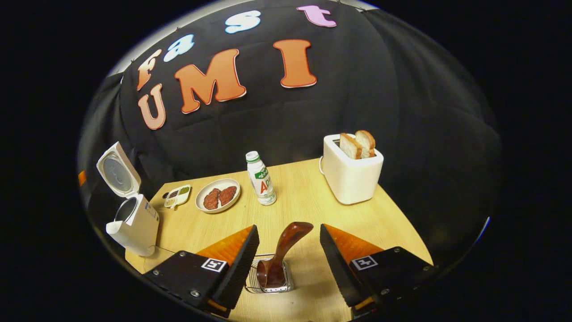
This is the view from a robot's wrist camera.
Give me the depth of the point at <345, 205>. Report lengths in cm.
38.0 cm.
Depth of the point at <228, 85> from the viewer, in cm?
51.6 cm.
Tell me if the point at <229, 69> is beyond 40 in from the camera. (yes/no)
No.
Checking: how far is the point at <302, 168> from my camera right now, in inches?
24.6 in.
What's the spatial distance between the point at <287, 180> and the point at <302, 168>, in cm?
10.9 cm.
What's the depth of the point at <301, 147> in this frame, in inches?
27.4 in.
